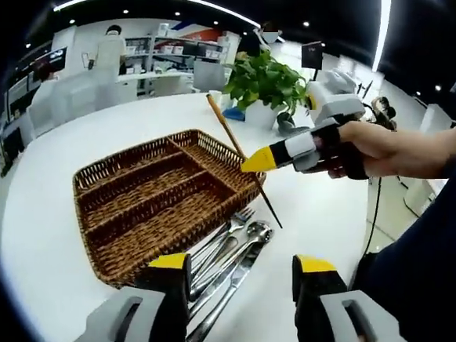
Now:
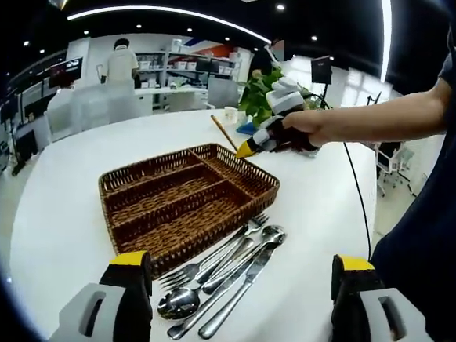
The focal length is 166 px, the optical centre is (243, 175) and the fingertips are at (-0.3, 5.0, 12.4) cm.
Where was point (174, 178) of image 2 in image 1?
[150, 170]
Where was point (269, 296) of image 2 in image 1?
[255, 301]
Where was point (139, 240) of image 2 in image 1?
[116, 243]
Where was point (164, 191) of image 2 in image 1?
[140, 185]
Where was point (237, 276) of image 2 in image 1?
[221, 281]
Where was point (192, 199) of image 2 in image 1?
[169, 195]
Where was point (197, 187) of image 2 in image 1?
[176, 179]
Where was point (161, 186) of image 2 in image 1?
[137, 180]
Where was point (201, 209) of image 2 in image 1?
[180, 204]
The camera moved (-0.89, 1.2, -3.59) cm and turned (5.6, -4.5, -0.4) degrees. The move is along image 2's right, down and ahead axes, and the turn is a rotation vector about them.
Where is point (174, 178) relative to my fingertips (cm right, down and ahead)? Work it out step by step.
In image 1: (150, 170)
Lens distortion: too large to triangulate
Depth by eye ≈ 34.2 cm
Right of the camera ≈ -15.2 cm
Down from the camera ≈ 0.7 cm
From the fingertips = (right, down, depth) - fingertips = (-15.2, 0.7, 34.2) - (-0.3, 5.0, 12.4) = (-14.9, -4.3, 21.8) cm
Would the fingertips close on that exact spot? no
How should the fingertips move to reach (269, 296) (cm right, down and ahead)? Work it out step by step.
In image 1: (255, 301)
Lens distortion: too large to triangulate
Depth by eye ≈ 19.5 cm
Right of the camera ≈ 3.8 cm
Down from the camera ≈ 17.9 cm
From the fingertips = (right, down, depth) - fingertips = (3.8, 17.9, 19.5) - (-0.3, 5.0, 12.4) = (4.1, 12.9, 7.1) cm
Would the fingertips close on that exact spot? no
